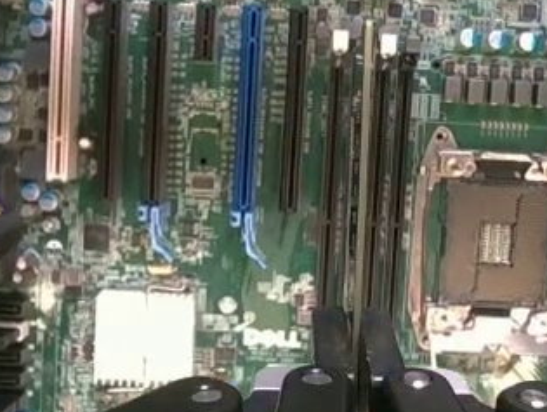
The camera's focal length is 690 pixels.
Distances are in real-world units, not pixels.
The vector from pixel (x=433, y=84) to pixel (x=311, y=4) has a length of 6.5 cm.
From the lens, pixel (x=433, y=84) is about 30.1 cm away.
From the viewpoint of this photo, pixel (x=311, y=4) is 29.6 cm away.
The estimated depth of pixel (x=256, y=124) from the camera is 30.1 cm.
